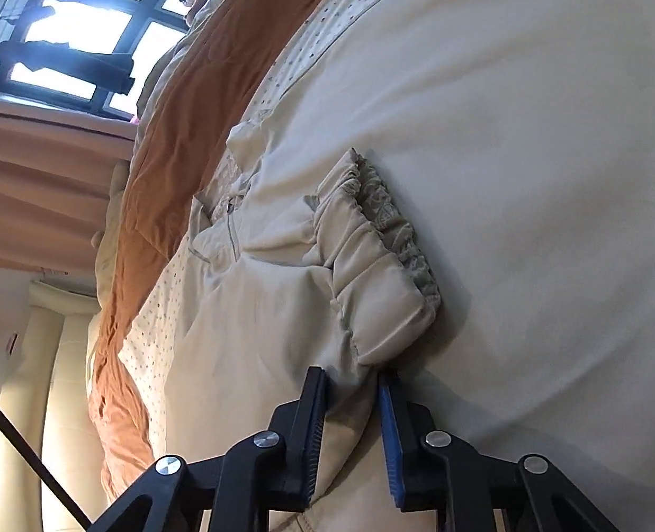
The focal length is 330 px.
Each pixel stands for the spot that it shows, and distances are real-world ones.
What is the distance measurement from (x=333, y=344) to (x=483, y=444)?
6.2cm

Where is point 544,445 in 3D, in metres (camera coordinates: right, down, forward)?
(0.060, 0.050, 0.068)

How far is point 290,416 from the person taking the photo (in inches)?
3.39

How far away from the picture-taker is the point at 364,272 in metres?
0.11

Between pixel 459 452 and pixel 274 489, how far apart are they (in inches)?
1.64

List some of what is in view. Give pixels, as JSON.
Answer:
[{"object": "cream headboard", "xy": [38, 387]}, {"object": "elastic cuff", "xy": [382, 254]}, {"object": "window", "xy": [73, 39]}]

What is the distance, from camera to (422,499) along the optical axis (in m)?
0.06

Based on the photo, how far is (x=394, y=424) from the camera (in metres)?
0.08

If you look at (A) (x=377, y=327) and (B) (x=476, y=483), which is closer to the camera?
(B) (x=476, y=483)

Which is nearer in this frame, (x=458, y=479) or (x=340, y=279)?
(x=458, y=479)

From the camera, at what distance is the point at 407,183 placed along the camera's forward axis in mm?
136

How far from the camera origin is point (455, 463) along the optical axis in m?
0.06

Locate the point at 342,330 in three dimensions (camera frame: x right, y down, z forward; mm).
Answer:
(5, 22, 114)

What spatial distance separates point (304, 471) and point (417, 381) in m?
0.06

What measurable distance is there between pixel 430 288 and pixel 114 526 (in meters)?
0.11

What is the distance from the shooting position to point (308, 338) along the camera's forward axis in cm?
12.5

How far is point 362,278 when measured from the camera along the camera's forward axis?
114mm

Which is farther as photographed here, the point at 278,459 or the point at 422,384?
the point at 422,384
